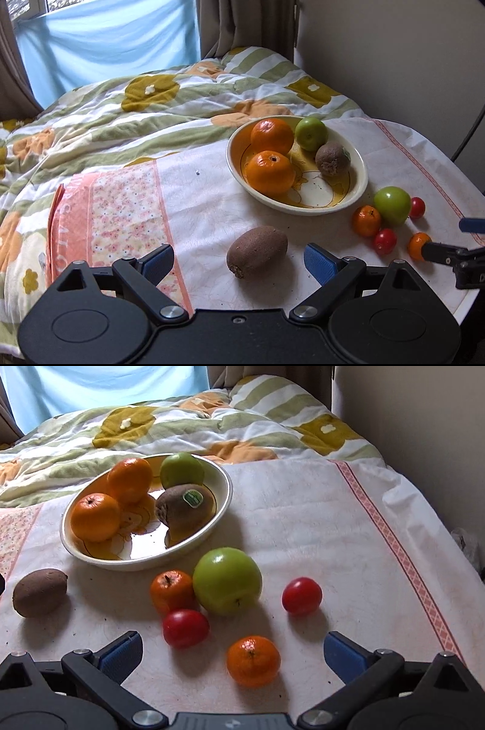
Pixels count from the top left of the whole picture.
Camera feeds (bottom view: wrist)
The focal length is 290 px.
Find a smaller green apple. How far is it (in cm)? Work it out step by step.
Pixel: (182, 470)
Edge pixels: (159, 473), (203, 467)
Size in the image = √((203 − 159)² + (473 − 467)²) = 44 px
Real size ≈ 5.1 cm
Depth = focal length × real size ÷ size in the image = 290 × 5.1 ÷ 44 = 33.6 cm
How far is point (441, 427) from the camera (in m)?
0.607
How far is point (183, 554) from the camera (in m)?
0.265
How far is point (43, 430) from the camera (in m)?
1.056
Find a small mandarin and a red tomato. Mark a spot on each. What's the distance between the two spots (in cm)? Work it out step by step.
Small mandarin: at (254, 661), depth ≈ 18.1 cm
Red tomato: at (186, 628), depth ≈ 20.9 cm
Difference in the image plane ≈ 5.1 cm
Depth difference = 20.9 − 18.1 = 2.8 cm
Straight-line distance = √(difference in the image plane² + depth difference²) = √(5.1² + 2.8²) = 5.8 cm
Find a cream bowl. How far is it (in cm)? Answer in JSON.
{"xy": [224, 498], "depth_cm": 30.0}
